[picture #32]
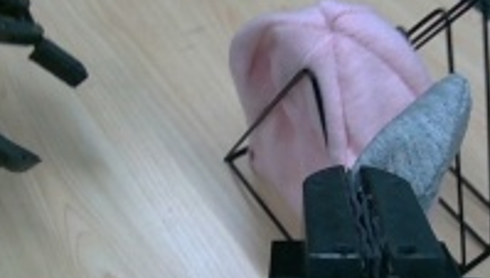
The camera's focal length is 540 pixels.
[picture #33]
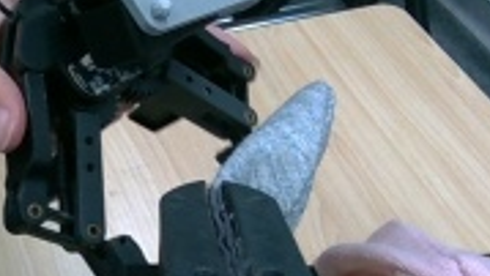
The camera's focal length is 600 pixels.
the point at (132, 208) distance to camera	0.480 m
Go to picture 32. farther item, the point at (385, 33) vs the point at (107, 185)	the point at (107, 185)
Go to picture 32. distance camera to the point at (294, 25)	0.277 m
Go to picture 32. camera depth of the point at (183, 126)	0.483 m
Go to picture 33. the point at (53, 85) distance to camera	0.213 m
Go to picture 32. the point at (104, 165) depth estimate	0.458 m
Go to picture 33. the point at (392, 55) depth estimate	0.671 m
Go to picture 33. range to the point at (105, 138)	0.526 m
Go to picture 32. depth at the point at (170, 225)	0.420 m
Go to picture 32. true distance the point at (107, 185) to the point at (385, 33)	0.270 m
